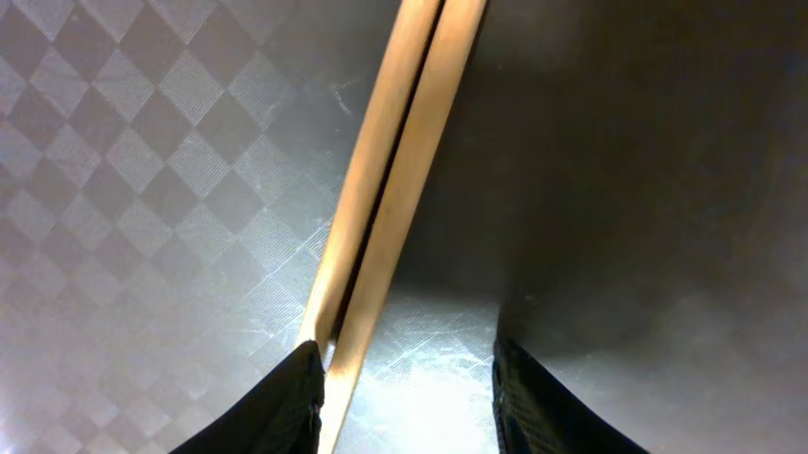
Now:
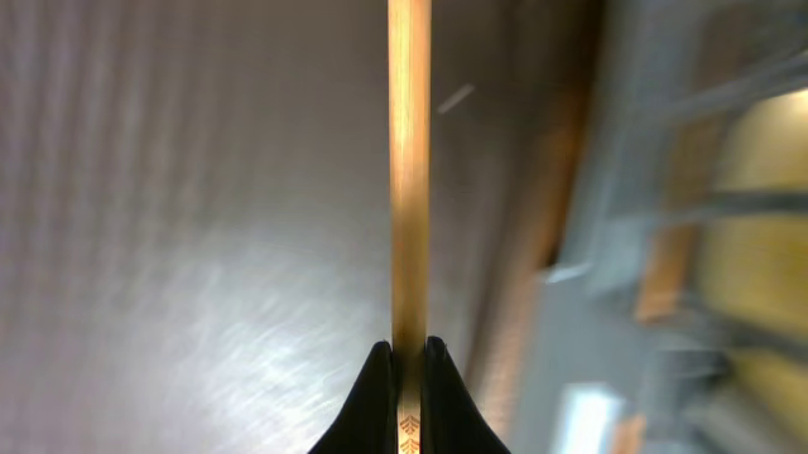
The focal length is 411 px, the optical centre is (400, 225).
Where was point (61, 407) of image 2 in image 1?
[125, 391]
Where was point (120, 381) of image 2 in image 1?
[202, 348]
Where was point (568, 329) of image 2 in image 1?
out of view
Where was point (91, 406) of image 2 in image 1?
[168, 390]
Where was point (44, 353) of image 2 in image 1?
[76, 303]
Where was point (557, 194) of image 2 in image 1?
out of view
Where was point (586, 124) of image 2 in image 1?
out of view
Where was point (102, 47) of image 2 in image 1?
out of view
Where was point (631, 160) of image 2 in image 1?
out of view
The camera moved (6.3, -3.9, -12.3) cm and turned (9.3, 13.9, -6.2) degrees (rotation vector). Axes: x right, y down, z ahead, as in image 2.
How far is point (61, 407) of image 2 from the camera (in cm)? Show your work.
Same point in image 1: (125, 391)
Lens distortion: small
Without the rotation = (125, 391) rotated by (-9.3, -13.9, 6.2) degrees = (-120, 482)
Shift in x = -120 − 61 = -181 px
Pixels from centre = -120 − 400 = -520 px
Depth = (focal length × move right − pixels from centre × move ahead) ÷ shift = (411 × 6.3 − (-520) × (-12.3)) ÷ (-181) = (2589.3 − 6396) ÷ (-181) = -3806.7 ÷ (-181) = 21.0 cm
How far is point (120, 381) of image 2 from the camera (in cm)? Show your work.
Same point in image 1: (202, 348)
Lens distortion: small
Without the rotation = (202, 348) rotated by (-9.3, -13.9, 6.2) degrees = (18, 421)
Shift in x = 18 − 120 = -102 px
Pixels from centre = 18 − 400 = -382 px
Depth = (focal length × move right − pixels from centre × move ahead) ÷ shift = (411 × 6.3 − (-382) × (-12.3)) ÷ (-102) = (2589.3 − 4698.6) ÷ (-102) = -2109.3 ÷ (-102) = 20.7 cm
